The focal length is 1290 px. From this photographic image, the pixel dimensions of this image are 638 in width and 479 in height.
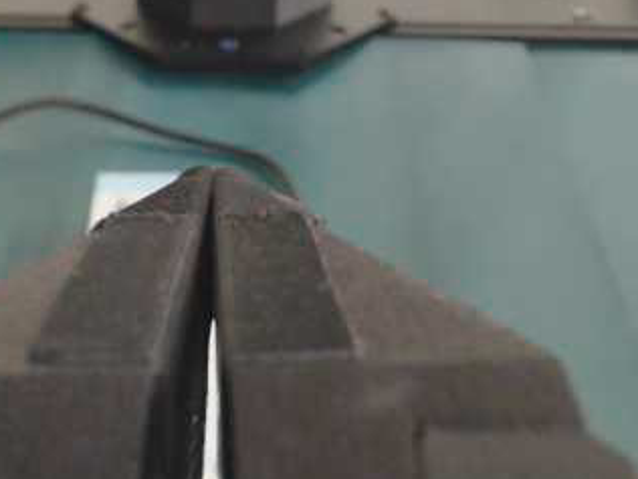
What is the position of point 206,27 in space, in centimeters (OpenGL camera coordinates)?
(-6.5, 12.3, -73.8)

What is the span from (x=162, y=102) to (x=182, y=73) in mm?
34

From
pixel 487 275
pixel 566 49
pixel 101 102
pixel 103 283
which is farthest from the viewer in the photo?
pixel 566 49

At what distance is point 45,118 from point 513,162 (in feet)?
0.851

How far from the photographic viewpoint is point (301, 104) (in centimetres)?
73.5

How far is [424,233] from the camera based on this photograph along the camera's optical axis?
2.122 feet

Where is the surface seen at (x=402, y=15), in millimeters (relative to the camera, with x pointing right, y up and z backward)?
(53, 141, -806)

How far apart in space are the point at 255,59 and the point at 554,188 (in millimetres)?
182

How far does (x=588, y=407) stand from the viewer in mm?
555

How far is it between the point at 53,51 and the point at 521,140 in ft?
0.924

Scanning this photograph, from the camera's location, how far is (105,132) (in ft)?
2.303

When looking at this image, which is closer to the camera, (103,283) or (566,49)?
(103,283)

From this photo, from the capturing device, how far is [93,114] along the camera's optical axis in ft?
2.348

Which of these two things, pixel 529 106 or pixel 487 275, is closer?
pixel 487 275

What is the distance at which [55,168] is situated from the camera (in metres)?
0.672

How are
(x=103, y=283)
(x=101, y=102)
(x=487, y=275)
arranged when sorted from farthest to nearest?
(x=101, y=102) > (x=487, y=275) > (x=103, y=283)

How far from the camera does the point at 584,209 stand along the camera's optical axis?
0.672m

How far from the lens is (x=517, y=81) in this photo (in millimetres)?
772

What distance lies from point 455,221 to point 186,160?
0.145m

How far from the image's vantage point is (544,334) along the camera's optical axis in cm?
59.2

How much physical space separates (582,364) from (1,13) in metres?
0.420

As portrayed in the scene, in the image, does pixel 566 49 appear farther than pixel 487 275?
Yes

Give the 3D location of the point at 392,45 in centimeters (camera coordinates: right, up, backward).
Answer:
(4.6, 12.0, -79.7)
